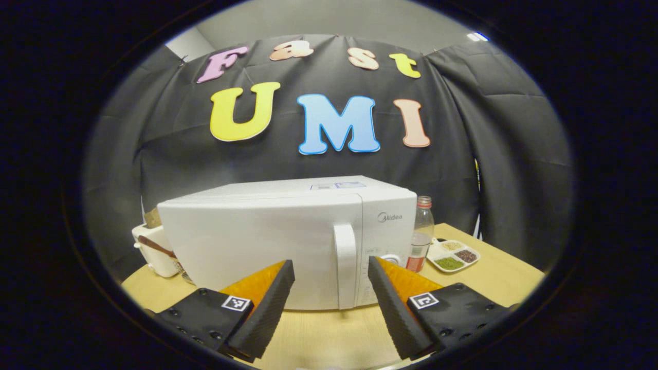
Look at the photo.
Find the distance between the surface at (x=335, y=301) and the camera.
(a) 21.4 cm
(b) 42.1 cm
a
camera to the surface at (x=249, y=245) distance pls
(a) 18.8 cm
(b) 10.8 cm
a
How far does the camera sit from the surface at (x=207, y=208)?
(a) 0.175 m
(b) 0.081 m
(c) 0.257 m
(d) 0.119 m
a
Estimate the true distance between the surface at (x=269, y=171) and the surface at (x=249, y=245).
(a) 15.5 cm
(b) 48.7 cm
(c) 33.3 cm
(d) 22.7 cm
b
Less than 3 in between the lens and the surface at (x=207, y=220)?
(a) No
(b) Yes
a
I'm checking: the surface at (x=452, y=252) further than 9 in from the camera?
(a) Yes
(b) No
a
